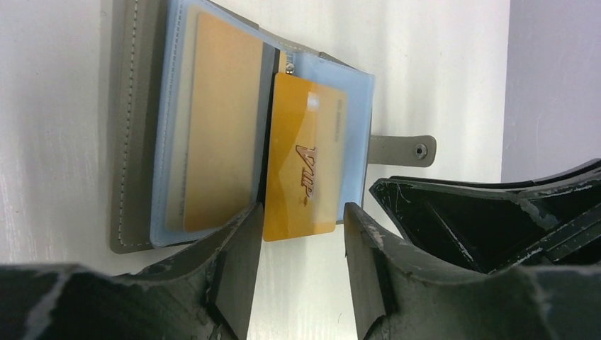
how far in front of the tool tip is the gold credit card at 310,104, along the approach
Approximately 2.1 inches.

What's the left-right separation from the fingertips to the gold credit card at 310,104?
Maybe 0.2 inches right.

